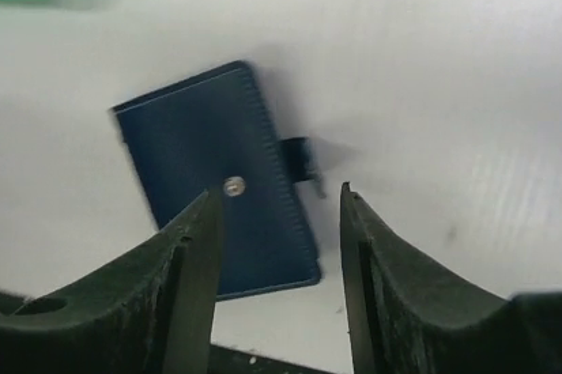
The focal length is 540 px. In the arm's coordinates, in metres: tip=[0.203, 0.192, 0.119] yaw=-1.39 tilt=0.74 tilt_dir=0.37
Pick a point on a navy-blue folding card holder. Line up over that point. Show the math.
Navy-blue folding card holder: at (199, 135)
Spot straight below the gripper: (328, 143)
Gap right in the image: about -0.055 m
Gap up in the image: about 0.007 m
Image right, in the arm's axes = (cos(yaw), sin(yaw)) = (cos(-1.39), sin(-1.39)) = (0.180, -0.984)
Image up, in the arm's axes = (-sin(yaw), cos(yaw)) = (0.984, 0.180)
Move = gap right * image right + gap up * image up = -0.055 * (0.180, -0.984) + 0.007 * (0.984, 0.180) = (-0.003, 0.055) m
Target = tip + move = (0.203, 0.192) + (-0.003, 0.055) = (0.200, 0.247) m
Distance to move = sqrt((-0.003)^2 + 0.055^2) = 0.055 m
Lined up already (within 0.02 m)? 0.055 >= 0.02, so no
